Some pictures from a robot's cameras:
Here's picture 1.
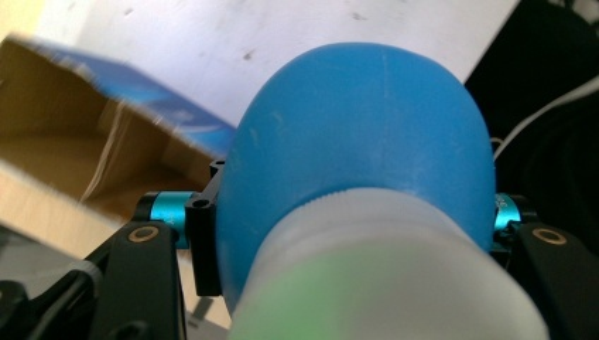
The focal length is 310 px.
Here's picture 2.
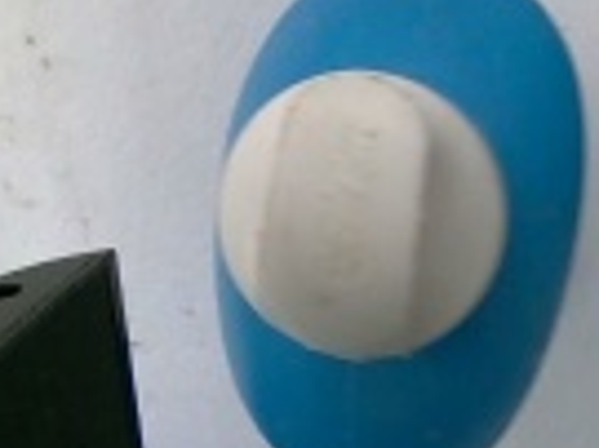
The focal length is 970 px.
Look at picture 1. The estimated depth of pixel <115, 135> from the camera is 0.249 metres.
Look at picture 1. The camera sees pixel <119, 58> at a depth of 0.390 metres.
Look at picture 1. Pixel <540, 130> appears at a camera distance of 0.458 metres.
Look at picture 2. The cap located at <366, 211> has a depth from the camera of 0.100 metres.
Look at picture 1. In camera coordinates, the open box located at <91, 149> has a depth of 0.346 metres.
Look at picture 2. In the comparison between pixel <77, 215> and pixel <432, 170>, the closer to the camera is pixel <432, 170>.
